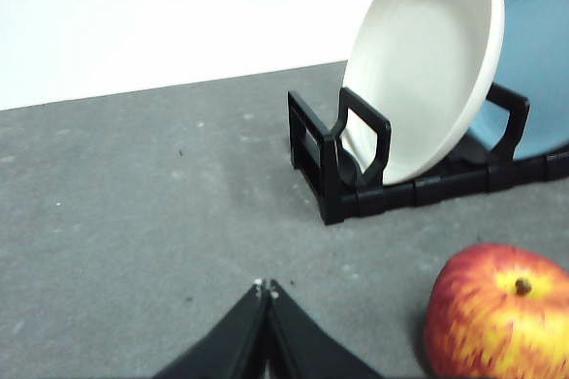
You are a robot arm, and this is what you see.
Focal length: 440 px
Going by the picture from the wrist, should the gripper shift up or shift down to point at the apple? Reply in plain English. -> That's a move down.
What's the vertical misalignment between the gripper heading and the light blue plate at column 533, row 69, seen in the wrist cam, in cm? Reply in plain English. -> That's 4.7 centimeters up, gripper frame.
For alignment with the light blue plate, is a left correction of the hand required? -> no
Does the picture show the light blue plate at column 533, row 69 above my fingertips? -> Yes.
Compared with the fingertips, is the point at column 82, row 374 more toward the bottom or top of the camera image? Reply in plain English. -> The point at column 82, row 374 is closer to the bottom edge than the fingertips.
